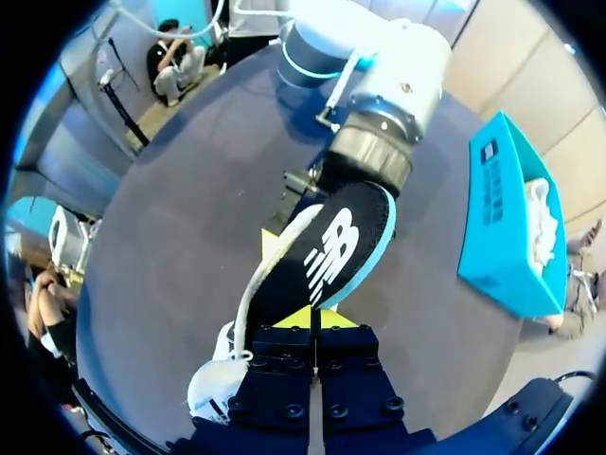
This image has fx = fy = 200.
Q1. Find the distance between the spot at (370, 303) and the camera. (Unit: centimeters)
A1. Looks like 24.6 cm.

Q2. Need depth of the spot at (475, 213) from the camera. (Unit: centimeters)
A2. Roughly 27.7 cm from the viewpoint.

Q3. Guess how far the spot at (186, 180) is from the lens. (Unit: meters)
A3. That's 0.264 m.

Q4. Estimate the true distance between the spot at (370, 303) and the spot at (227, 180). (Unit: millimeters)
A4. Just about 268 mm.

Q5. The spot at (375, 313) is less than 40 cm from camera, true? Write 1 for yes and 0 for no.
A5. 1

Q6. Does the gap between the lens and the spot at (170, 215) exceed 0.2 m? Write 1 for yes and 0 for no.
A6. 1

